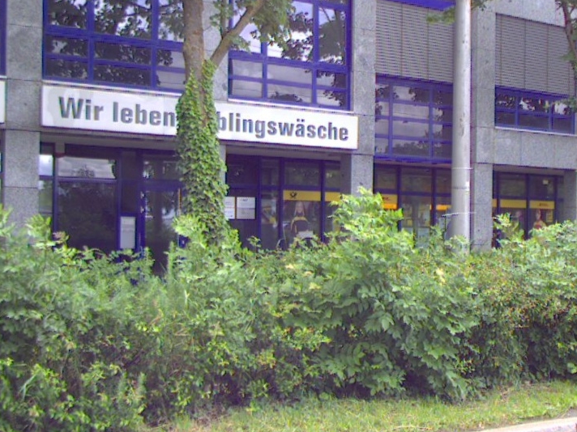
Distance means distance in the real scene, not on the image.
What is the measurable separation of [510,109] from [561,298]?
14.1m

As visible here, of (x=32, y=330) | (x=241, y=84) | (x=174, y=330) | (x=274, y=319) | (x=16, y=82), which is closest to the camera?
(x=32, y=330)

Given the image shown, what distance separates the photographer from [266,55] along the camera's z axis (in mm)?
17068

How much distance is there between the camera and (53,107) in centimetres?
1445

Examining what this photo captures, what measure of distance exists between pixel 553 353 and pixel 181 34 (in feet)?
22.3

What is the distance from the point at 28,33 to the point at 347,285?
10.1m

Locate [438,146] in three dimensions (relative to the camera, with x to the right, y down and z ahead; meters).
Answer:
(3.79, -1.69, 20.11)

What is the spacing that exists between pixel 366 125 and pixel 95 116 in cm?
630

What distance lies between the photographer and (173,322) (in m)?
5.70

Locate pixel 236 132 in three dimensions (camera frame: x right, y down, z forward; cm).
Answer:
(-107, -165, 1635)

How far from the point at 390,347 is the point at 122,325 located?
7.11 feet

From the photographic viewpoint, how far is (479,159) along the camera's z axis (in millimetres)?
20089

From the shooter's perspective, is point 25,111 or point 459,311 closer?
point 459,311

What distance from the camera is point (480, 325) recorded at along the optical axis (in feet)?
23.2

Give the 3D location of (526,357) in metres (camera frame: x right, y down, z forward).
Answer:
(2.34, 1.33, 7.81)

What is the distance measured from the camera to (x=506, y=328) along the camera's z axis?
25.8 ft

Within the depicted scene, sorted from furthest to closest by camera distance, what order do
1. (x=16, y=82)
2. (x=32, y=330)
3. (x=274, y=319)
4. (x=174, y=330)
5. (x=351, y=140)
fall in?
(x=351, y=140) → (x=16, y=82) → (x=274, y=319) → (x=174, y=330) → (x=32, y=330)

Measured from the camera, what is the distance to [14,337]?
5066 millimetres

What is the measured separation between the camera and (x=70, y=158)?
17521 mm

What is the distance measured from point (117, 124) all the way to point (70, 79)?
1.14 m

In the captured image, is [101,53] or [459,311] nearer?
[459,311]

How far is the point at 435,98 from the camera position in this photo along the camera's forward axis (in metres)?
20.2

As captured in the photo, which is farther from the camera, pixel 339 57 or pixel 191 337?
pixel 339 57
